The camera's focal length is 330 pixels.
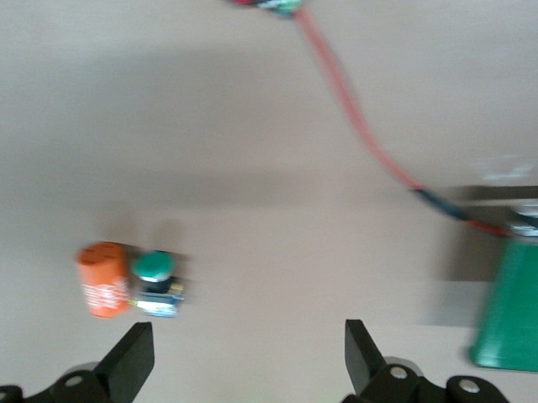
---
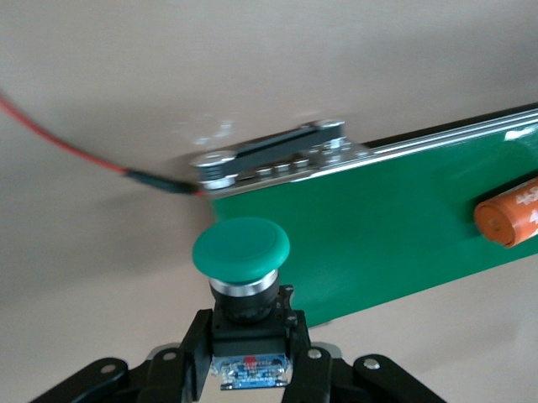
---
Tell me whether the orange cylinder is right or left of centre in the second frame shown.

Right

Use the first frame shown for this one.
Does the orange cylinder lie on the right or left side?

Left

